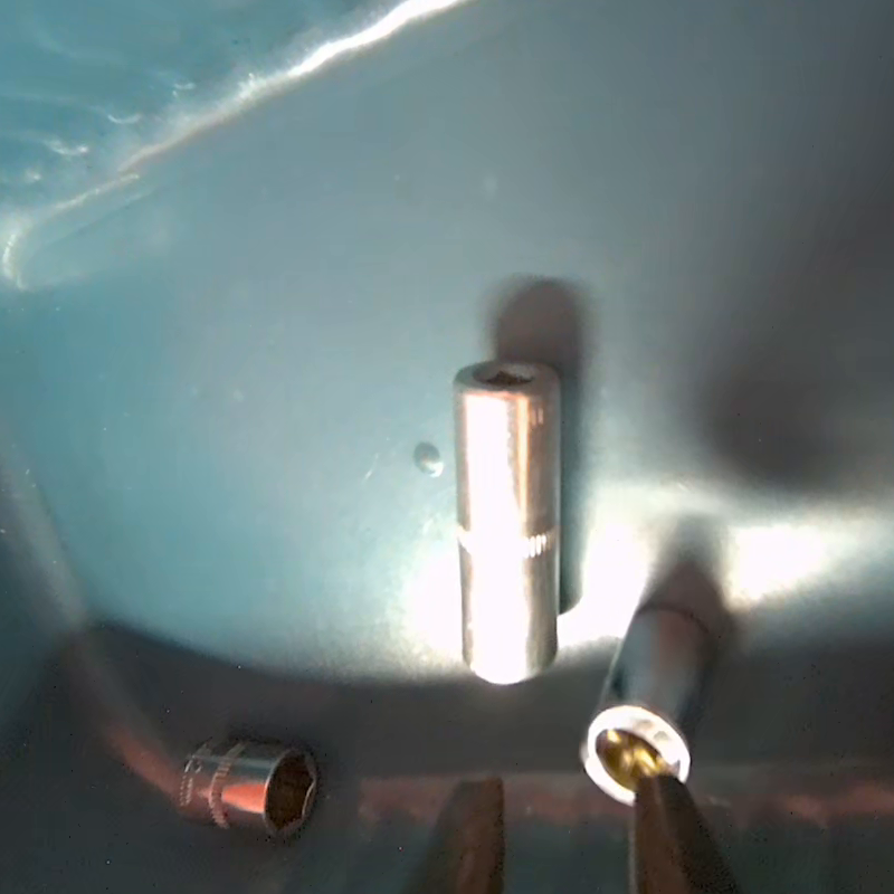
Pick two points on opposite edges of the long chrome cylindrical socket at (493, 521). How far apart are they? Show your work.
Real span ≈ 1.7 cm
Opposite edges: (457, 522), (558, 520)
Span in the image = √((558 − 457)² + (522 − 520)²) = 101 px
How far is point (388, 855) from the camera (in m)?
0.153
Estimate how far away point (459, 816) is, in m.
0.085
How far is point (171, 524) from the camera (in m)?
0.164
